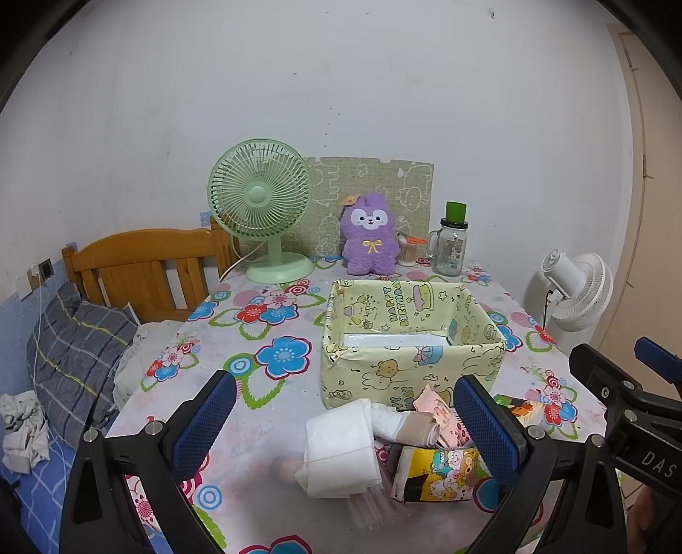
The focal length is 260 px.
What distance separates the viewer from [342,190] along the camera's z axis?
0.67 m

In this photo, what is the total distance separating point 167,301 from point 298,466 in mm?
830

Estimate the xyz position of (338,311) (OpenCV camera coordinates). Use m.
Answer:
(-0.007, 0.018, 0.349)

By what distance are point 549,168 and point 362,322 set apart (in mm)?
856

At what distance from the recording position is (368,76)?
514 millimetres

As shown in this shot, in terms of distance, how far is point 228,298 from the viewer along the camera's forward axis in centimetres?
52.6

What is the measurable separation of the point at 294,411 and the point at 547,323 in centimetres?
85.6

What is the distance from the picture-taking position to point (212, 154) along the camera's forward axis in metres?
0.60

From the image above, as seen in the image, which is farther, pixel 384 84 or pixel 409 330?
pixel 384 84

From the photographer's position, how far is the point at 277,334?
41.9 centimetres

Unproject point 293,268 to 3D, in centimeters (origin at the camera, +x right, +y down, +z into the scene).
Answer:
(-11.9, -7.0, 61.7)

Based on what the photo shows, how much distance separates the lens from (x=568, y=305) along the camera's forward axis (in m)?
0.61

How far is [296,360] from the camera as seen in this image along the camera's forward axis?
0.36 metres

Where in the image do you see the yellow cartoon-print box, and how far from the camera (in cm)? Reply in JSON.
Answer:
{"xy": [408, 370], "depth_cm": 24.4}

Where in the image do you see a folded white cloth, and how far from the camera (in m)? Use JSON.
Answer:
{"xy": [341, 451], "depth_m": 0.197}

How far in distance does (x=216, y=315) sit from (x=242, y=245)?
32.9cm

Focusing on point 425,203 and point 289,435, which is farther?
point 425,203

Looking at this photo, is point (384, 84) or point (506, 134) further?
point (506, 134)

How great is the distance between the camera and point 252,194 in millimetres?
448
